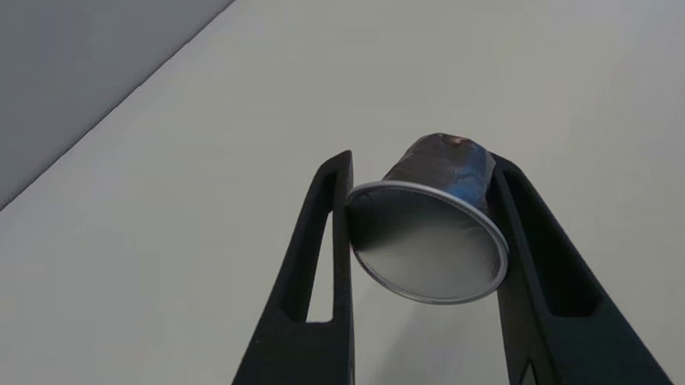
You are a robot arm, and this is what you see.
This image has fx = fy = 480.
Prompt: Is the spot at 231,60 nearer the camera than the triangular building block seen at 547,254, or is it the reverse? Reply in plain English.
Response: The camera can't see the triangular building block from here.

Prompt: Which one is more in the foreground, the coffee capsule or the spot at 225,261? Reply in plain English.
Response: Going with the coffee capsule.

Prompt: How far does the camera sit from the white desk seen at 647,104? I need it in cm. Round it. Reply in plain English.
Response: Estimated at 23 centimeters.

